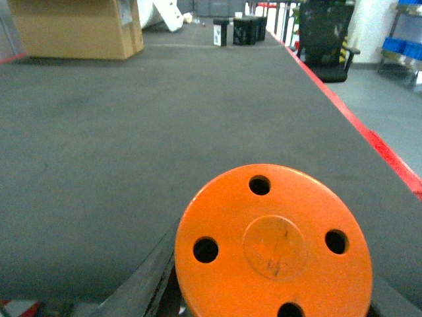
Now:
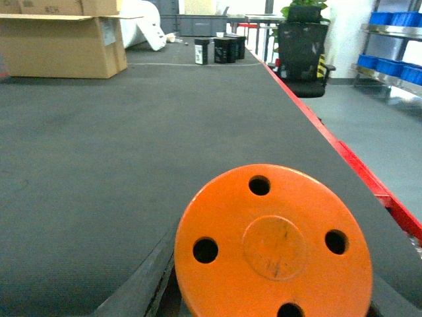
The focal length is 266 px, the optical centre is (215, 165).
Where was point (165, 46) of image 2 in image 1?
[182, 27]
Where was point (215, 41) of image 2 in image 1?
[234, 21]
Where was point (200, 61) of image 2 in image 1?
[218, 43]
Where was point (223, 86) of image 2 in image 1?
[243, 69]
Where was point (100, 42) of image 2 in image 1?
[117, 21]
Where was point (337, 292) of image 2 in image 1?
on the gripper
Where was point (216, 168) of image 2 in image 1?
[238, 155]
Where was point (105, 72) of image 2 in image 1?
[121, 53]
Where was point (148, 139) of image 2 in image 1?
[166, 123]
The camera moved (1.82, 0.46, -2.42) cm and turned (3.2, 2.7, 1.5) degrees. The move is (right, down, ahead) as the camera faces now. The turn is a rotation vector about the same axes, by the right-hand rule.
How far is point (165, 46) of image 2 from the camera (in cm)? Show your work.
Match in image 1: (182, 27)
Lens distortion: small
Corrected for the turn = (182, 27) rotated by (-3.2, -2.7, -1.5) degrees = (167, 45)
Parallax in x = 167 - 165 = 2 px, too small to triangulate
Depth by eye ≈ 216.0 cm
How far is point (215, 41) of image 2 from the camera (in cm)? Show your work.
Match in image 1: (234, 21)
Lens distortion: small
Corrected for the turn = (234, 21) rotated by (-3.2, -2.7, -1.5) degrees = (218, 40)
Parallax in x = 218 - 215 = 3 px, too small to triangulate
Depth by eye ≈ 146.9 cm
